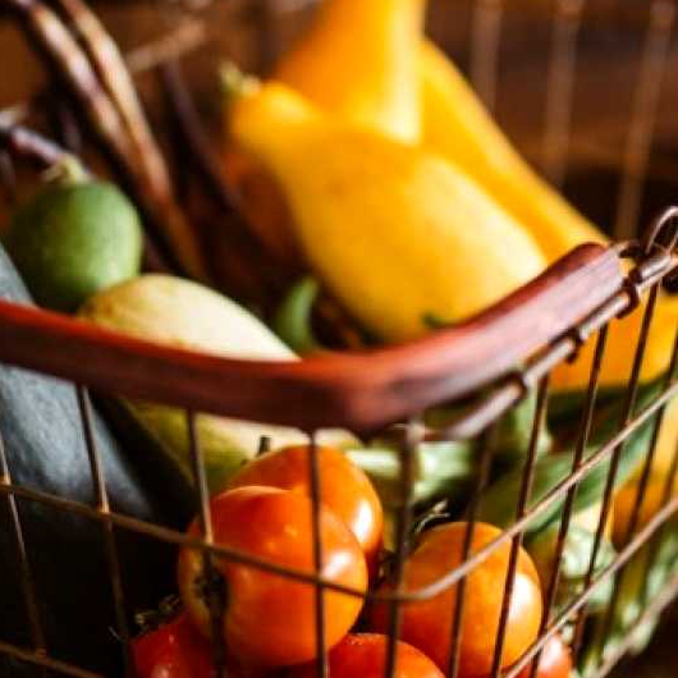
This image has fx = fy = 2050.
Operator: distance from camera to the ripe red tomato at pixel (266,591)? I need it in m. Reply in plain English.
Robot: It's 0.618 m away.
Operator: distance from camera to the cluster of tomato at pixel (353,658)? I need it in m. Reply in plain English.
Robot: About 0.649 m from the camera.
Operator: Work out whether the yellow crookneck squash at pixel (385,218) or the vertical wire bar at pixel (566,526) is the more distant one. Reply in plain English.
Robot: the yellow crookneck squash
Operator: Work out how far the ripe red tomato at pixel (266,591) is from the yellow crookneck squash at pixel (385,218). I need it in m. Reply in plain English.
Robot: Straight line: 0.333 m.
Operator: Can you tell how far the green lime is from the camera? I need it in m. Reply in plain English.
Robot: 0.818 m.
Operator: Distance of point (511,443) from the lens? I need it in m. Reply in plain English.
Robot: That's 0.774 m.
